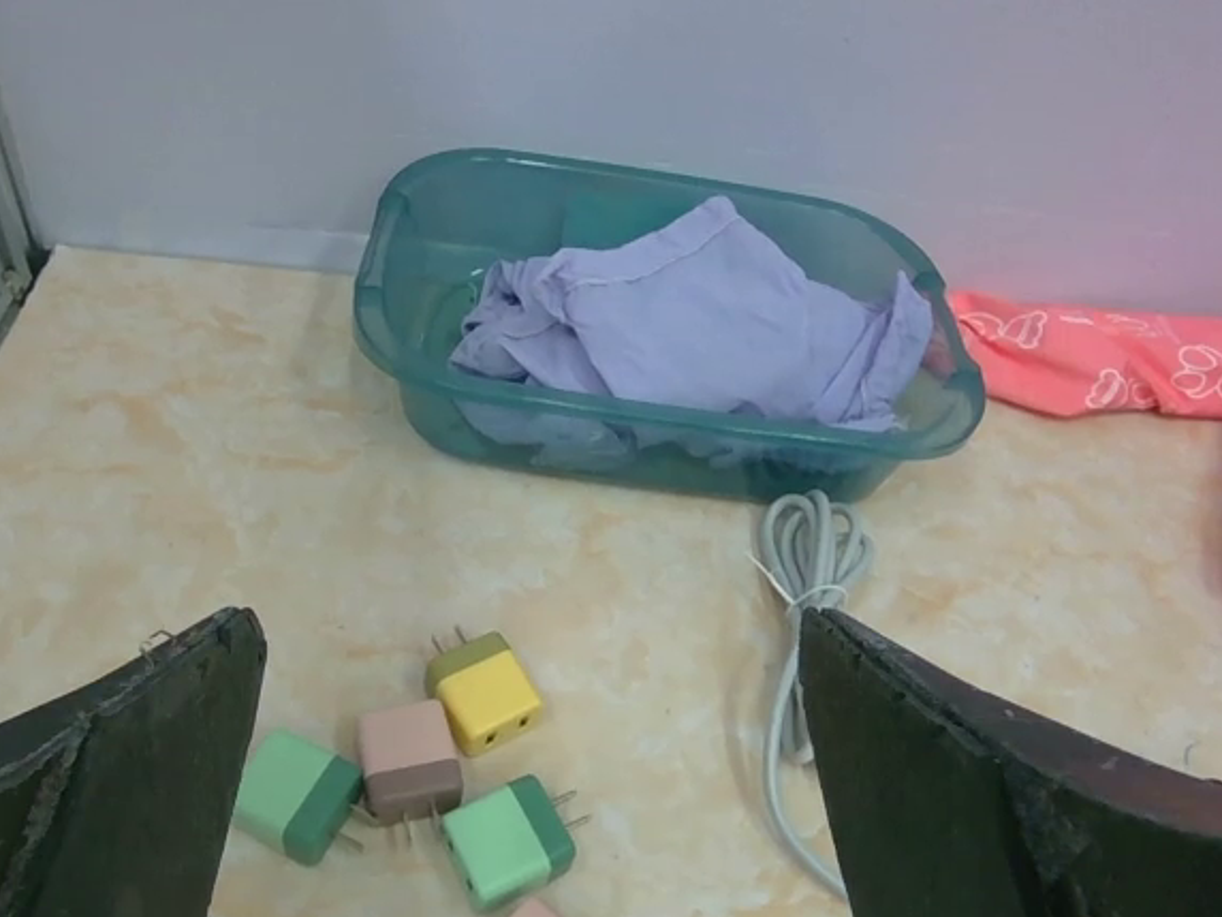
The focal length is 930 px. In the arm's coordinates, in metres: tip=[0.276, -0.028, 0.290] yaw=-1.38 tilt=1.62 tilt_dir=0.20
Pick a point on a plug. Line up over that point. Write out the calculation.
Plug: at (477, 682)
Where the gripper would land: below the picture
Gap right in the picture ~ 0.007 m
Gap up in the picture ~ 0.146 m
Picture right, in the arm's axes = (cos(yaw), sin(yaw)) = (cos(-1.38), sin(-1.38)) = (0.190, -0.982)
Picture up, in the arm's axes = (-sin(yaw), cos(yaw)) = (0.982, 0.190)
Move = gap right * picture right + gap up * picture up = 0.007 * (0.190, -0.982) + 0.146 * (0.982, 0.190) = (0.145, 0.021) m
Target = tip + move = (0.276, -0.028) + (0.145, 0.021) = (0.421, -0.007) m
Distance to move = sqrt(0.145**2 + 0.021**2) = 0.147 m
Lined up before moving (within 0.02 m)? 0.147 >= 0.02, so no
